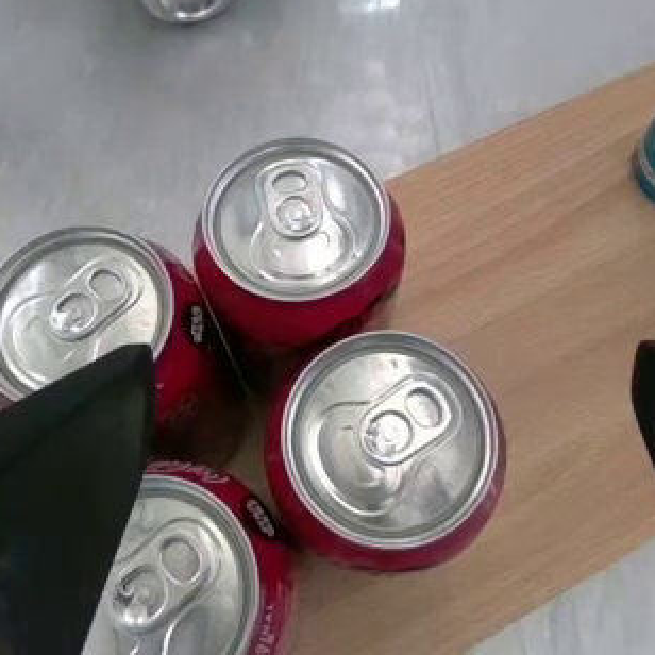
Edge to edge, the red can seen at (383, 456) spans 62 mm.
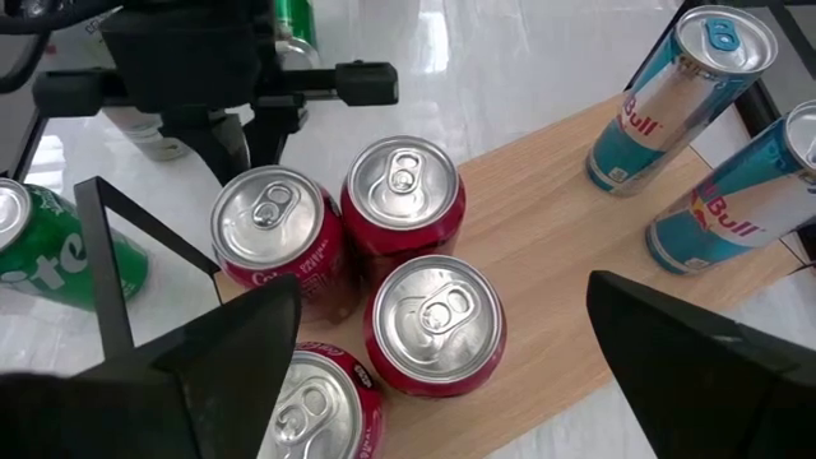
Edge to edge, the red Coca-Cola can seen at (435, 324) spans 62 mm.
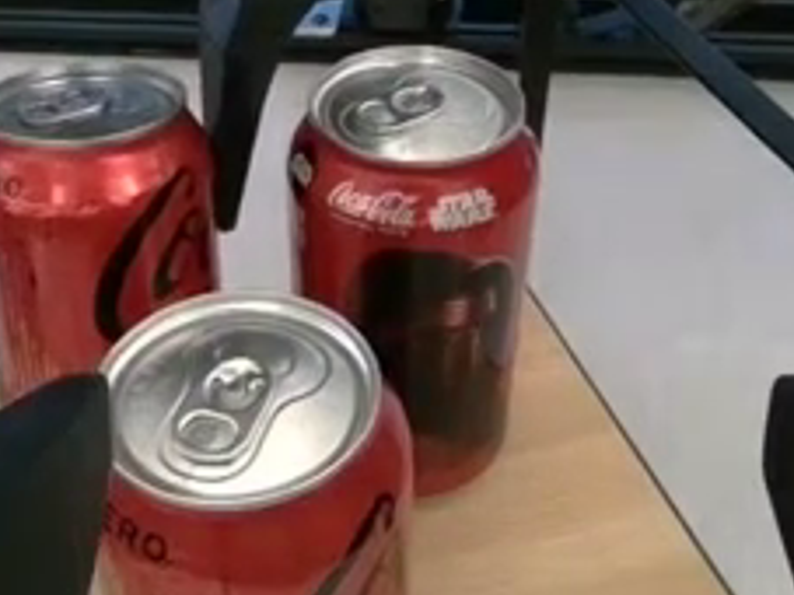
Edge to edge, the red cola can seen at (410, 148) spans 59 mm.
